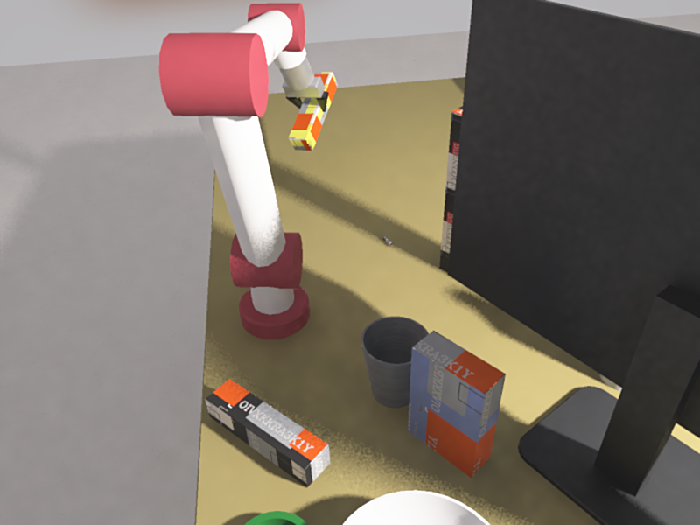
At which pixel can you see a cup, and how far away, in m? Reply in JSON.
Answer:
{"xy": [394, 349], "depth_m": 0.843}

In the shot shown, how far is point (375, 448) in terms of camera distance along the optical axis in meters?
0.767

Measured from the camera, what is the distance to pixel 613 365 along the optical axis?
67.4 cm

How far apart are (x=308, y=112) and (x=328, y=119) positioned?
12.32 inches

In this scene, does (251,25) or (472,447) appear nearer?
(472,447)

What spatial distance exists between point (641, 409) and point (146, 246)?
241.3 cm

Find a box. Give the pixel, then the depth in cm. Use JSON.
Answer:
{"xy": [311, 116], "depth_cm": 126.5}

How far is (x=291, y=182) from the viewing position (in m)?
1.319

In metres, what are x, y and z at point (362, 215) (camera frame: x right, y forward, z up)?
(0.025, 1.204, 0.094)

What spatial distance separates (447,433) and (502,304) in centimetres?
18.3

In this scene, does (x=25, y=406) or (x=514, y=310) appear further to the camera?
(x=25, y=406)

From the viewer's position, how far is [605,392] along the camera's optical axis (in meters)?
0.816

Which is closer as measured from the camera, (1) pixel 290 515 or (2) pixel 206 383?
(1) pixel 290 515

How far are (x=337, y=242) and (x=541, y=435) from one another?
52.3cm

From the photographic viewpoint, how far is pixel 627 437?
66.5cm

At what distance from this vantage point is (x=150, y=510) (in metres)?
1.675

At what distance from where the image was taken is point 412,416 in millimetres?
761

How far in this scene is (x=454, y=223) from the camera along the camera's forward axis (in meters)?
0.793

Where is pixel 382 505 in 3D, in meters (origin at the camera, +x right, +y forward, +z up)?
(0.035, 0.647, -0.262)
